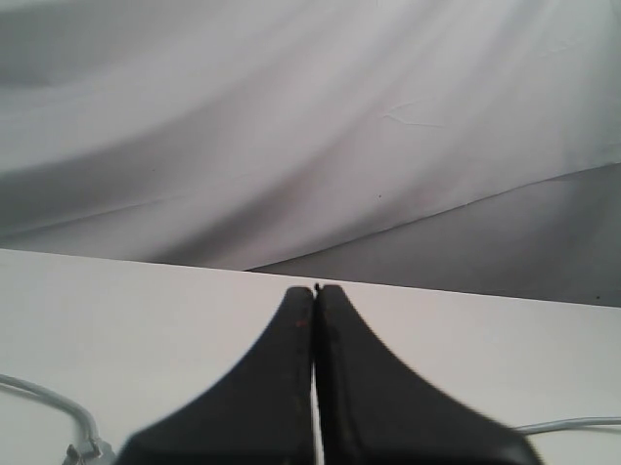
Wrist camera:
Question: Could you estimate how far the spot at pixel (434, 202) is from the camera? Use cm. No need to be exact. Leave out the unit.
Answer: 96

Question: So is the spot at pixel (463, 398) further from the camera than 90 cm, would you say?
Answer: No.

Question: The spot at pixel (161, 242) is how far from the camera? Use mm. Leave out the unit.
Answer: 935

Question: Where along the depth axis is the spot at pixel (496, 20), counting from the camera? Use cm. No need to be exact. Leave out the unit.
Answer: 84

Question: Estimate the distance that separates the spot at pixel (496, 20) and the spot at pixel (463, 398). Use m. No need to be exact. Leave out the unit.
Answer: 0.66

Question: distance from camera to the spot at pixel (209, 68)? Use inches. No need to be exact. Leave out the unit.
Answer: 33

